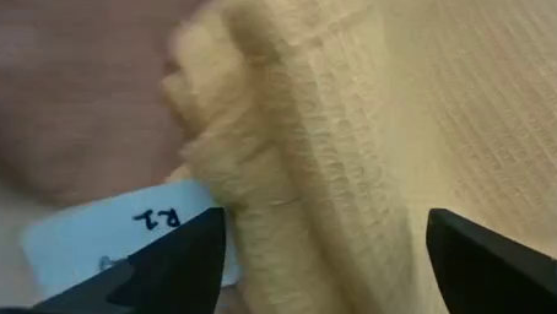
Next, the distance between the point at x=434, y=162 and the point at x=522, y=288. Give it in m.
~0.084 m
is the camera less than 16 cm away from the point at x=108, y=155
yes
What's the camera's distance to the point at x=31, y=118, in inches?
~4.1 in
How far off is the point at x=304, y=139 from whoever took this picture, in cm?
~9.9 cm
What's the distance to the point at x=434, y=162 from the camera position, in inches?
~5.8 in
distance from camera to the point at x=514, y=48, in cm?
~14.4 cm
